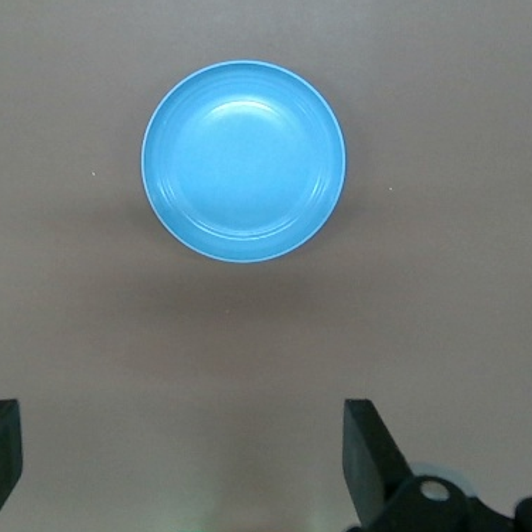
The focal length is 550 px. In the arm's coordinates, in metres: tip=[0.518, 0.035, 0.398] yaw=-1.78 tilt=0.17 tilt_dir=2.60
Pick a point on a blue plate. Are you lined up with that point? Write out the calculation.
Blue plate: pixel (244, 154)
Going straight down, the gripper lands at: (229, 168)
Offset right in the image ≈ 0.016 m
Offset up in the image ≈ 0.014 m
Image right, in the arm's axes = (cos(yaw), sin(yaw)) = (cos(-1.78), sin(-1.78)) = (-0.208, -0.978)
Image up, in the arm's axes = (-sin(yaw), cos(yaw)) = (0.978, -0.208)
Move = offset right · image right + offset up · image up = 0.016 · (-0.208, -0.978) + 0.014 · (0.978, -0.208) = (0.010, -0.019) m
Target = tip + move = (0.518, 0.035) + (0.010, -0.019) = (0.528, 0.016) m
Length of the move = √(0.010² + (-0.019)²) = 0.021 m
Lined up (within 0.02 m)? 0.021 ≥ 0.02, so no
